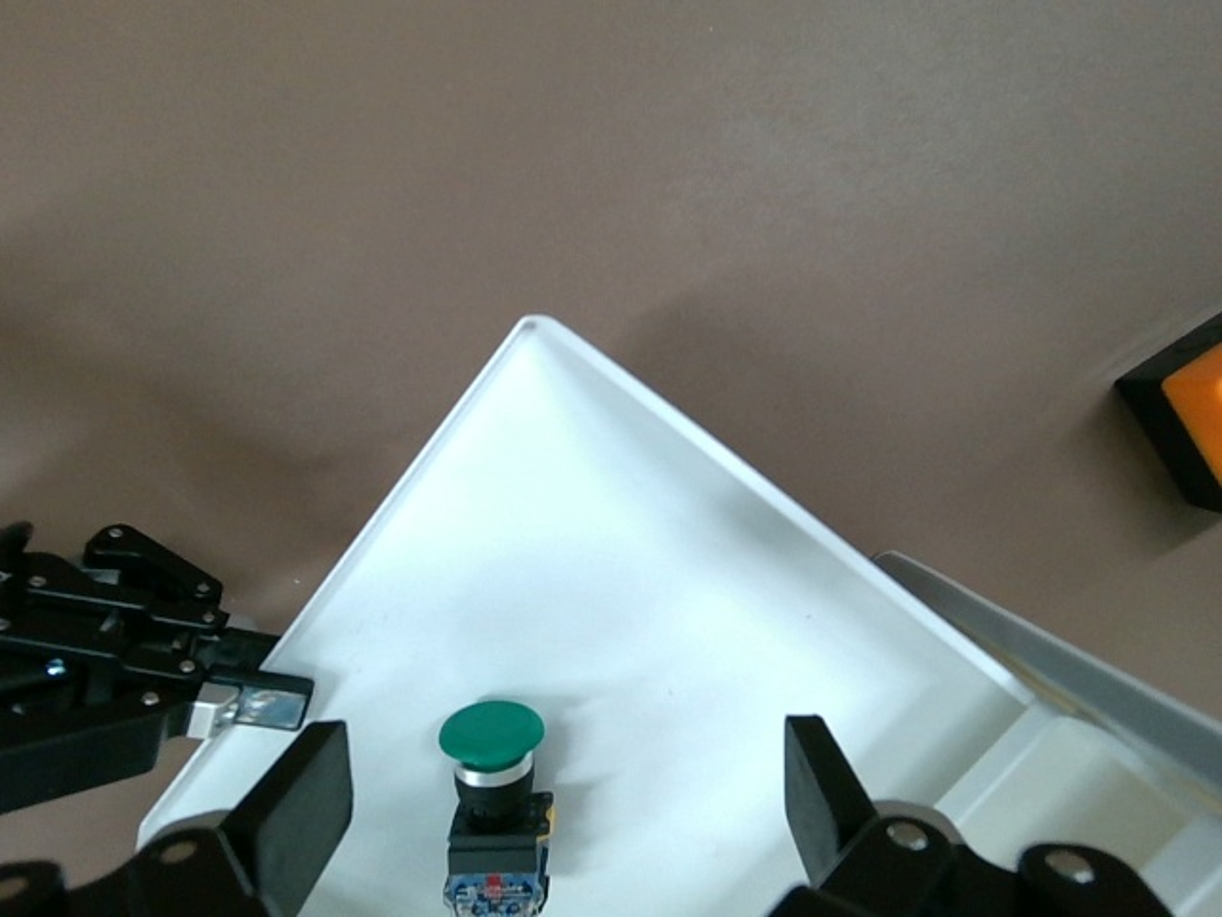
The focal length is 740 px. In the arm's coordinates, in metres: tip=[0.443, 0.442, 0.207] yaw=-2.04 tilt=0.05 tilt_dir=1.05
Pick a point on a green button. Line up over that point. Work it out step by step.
Green button: at (485, 736)
Spot straight below the gripper: (599, 581)
Gap right in the image ~ -0.039 m
Gap up in the image ~ -0.048 m
Image right, in the arm's axes = (cos(yaw), sin(yaw)) = (cos(-2.04), sin(-2.04)) = (-0.452, -0.892)
Image up, in the arm's axes = (-sin(yaw), cos(yaw)) = (0.892, -0.452)
Move = gap right * image right + gap up * image up = -0.039 * (-0.452, -0.892) + (-0.048) * (0.892, -0.452) = (-0.025, 0.056) m
New position = tip + move = (0.443, 0.442) + (-0.025, 0.056) = (0.418, 0.498) m
Distance to move = sqrt((-0.025)**2 + 0.056**2) = 0.061 m
Lined up to begin with (within 0.02 m)? 0.061 >= 0.02, so no
